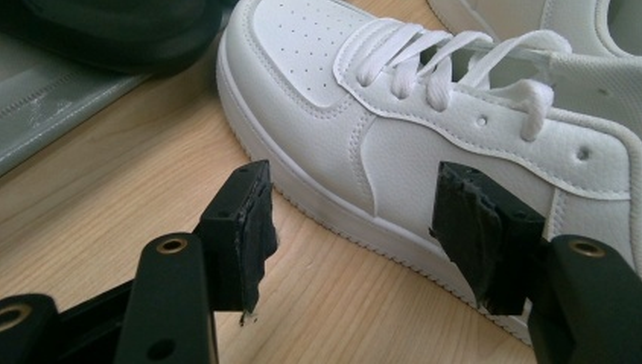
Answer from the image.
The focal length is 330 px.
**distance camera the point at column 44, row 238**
14.9 cm

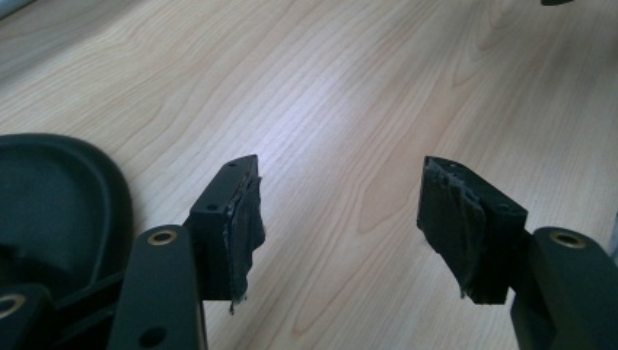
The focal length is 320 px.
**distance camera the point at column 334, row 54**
21.0 cm

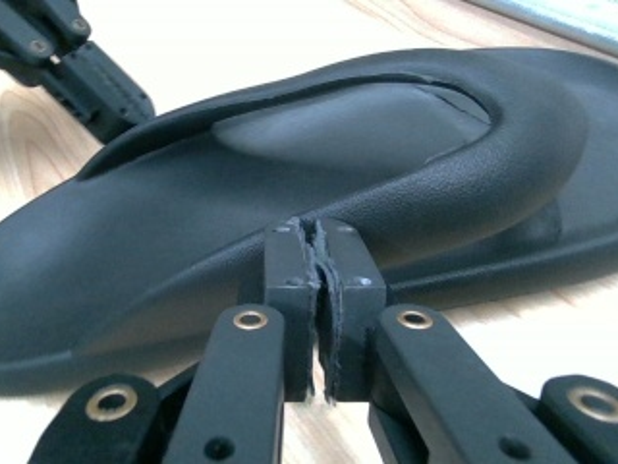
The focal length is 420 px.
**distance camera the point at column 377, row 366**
7.3 cm

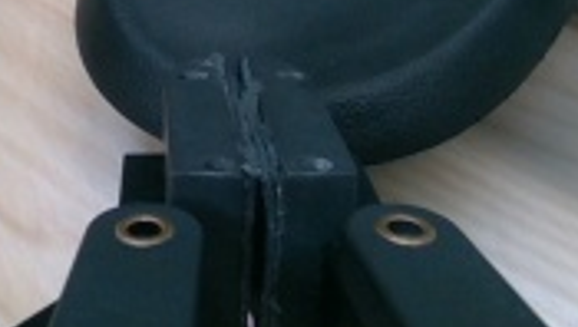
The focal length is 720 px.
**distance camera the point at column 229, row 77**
9.4 cm

